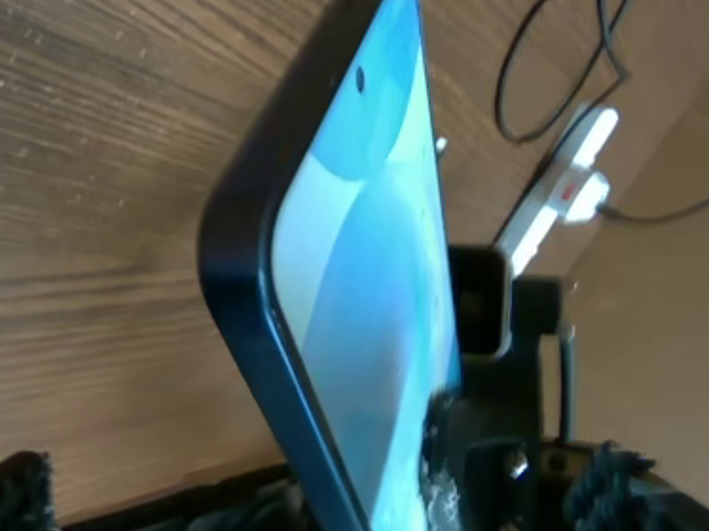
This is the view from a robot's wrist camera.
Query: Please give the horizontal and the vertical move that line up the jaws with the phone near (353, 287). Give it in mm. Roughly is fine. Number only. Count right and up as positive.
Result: 8, 34
